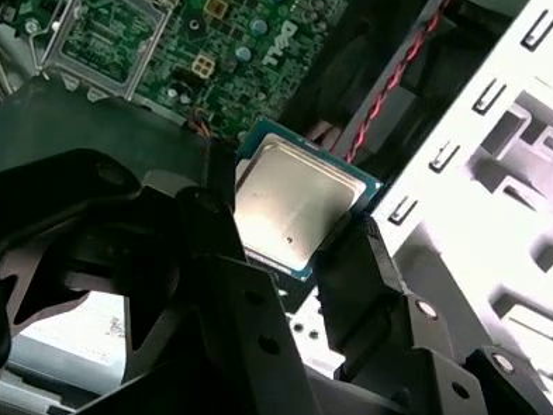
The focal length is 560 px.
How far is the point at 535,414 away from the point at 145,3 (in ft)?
0.89

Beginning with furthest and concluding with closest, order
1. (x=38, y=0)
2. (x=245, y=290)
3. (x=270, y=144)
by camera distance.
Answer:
(x=38, y=0) > (x=270, y=144) > (x=245, y=290)

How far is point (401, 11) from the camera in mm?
216

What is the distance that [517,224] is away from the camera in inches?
15.57

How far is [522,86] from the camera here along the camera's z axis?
0.17 meters

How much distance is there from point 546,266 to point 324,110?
0.25m

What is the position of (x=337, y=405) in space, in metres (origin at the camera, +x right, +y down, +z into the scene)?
(0.009, 0.030, 0.084)

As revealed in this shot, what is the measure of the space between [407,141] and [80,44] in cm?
20.3

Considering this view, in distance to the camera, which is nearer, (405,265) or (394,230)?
(394,230)

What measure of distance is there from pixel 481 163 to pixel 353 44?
7.01 inches

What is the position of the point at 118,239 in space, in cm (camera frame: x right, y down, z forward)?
(-2.9, 0.6, 10.2)

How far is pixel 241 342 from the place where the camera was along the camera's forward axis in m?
0.08

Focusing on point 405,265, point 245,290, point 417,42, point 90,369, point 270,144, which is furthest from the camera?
point 405,265

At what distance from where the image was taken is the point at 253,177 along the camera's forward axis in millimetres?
142

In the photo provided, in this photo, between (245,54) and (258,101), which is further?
(258,101)

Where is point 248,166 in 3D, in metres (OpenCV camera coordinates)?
(-0.007, -0.010, 0.141)

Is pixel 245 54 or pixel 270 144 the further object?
pixel 245 54

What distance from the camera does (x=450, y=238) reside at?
396mm

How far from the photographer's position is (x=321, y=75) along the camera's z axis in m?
0.27

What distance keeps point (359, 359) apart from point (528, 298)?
350mm

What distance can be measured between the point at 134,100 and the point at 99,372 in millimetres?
163

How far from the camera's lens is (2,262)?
0.254ft

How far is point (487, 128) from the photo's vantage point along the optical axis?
0.587ft
